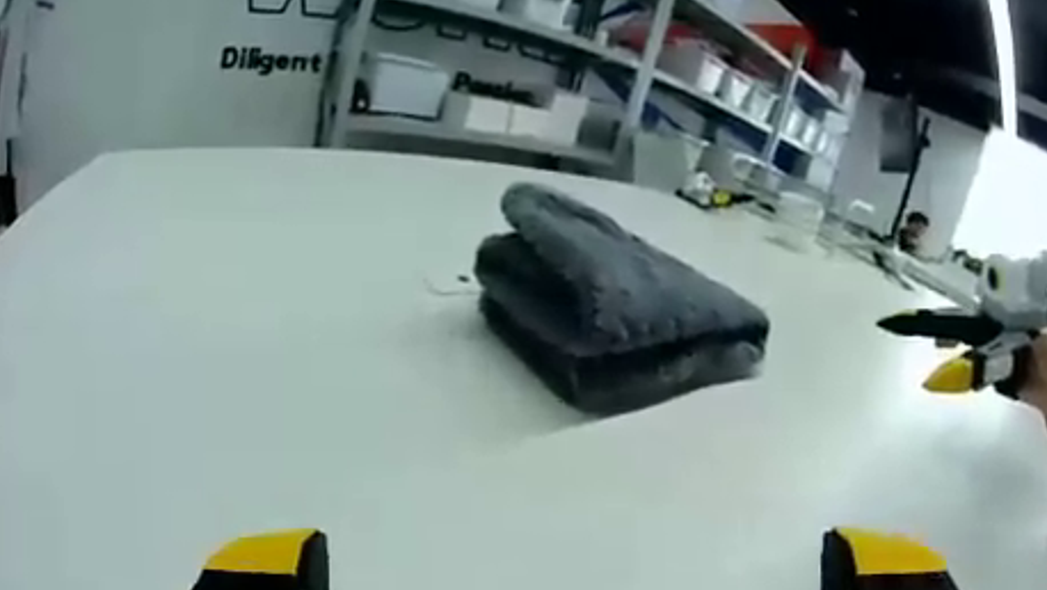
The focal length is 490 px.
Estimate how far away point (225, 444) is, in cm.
16.6
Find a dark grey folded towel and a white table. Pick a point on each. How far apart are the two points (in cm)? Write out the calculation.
Dark grey folded towel: at (620, 300), depth ≈ 25.8 cm
White table: at (174, 351), depth ≈ 20.1 cm
Gap across the image ≈ 24.6 cm
Depth gap = 25.8 − 20.1 = 5.7 cm
Distance = √(gap across the image² + depth gap²) = √(24.6² + 5.7²) = 25.3 cm
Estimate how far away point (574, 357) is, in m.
0.260
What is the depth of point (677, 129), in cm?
366.2
